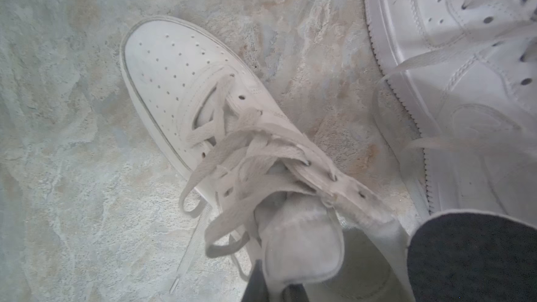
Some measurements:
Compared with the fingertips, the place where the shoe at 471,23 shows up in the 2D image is higher.
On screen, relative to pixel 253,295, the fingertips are higher.
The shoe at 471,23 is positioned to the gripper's right.
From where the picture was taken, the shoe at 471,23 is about 121mm away.
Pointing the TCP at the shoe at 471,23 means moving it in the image up.
